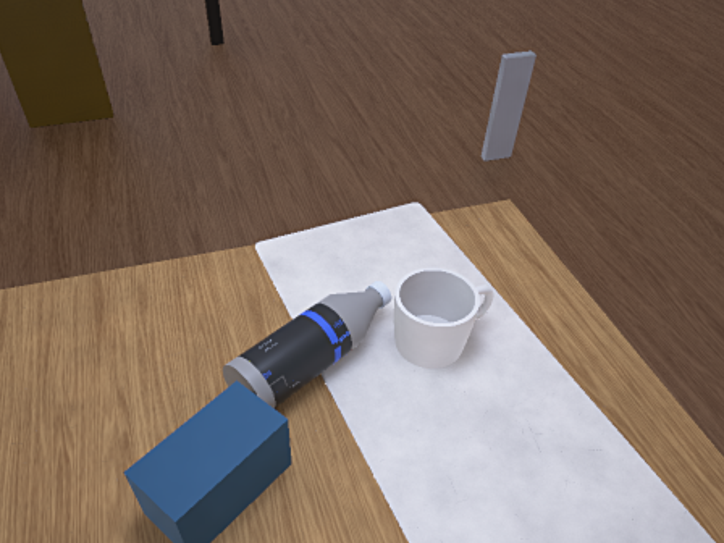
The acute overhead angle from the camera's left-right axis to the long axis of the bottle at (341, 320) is 46 deg.
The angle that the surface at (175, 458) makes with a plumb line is 90 deg.
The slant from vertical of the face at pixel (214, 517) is 0 deg.
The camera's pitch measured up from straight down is 48 deg.
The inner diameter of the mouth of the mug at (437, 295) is 81 mm.
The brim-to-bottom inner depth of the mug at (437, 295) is 67 mm.
